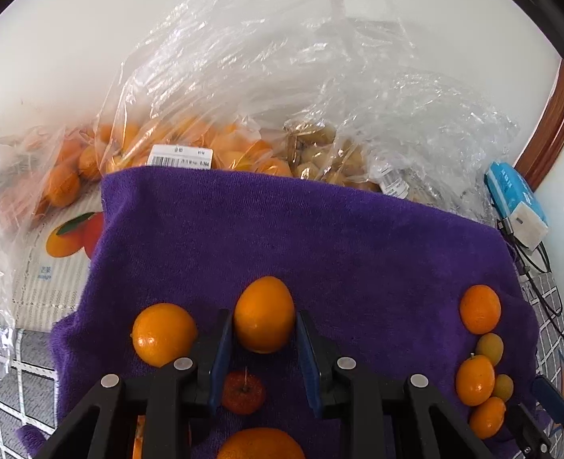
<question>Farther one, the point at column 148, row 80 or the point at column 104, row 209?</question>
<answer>the point at column 148, row 80</answer>
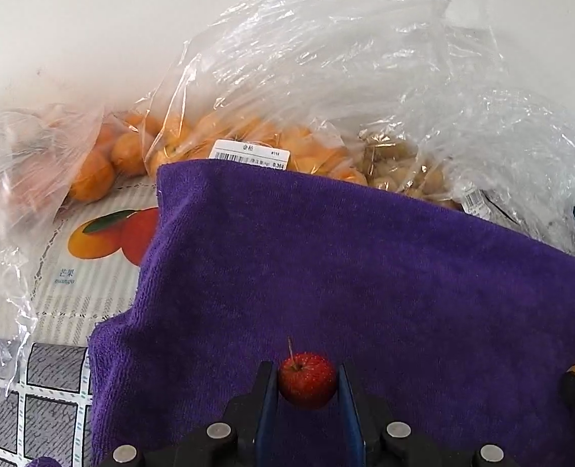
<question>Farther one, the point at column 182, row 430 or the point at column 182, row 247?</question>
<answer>the point at column 182, row 247</answer>
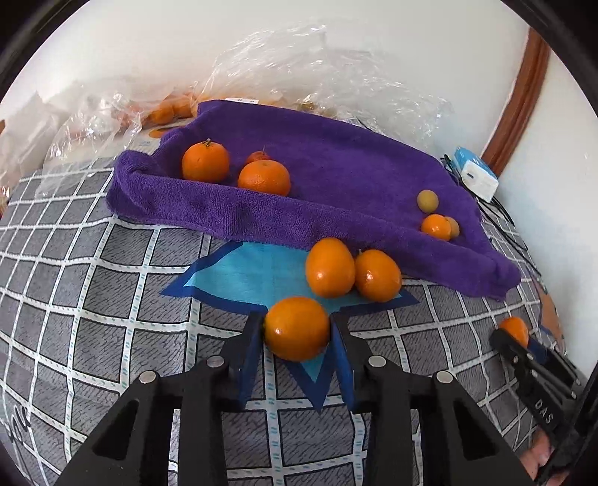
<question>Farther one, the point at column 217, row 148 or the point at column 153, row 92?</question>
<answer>the point at column 153, row 92</answer>
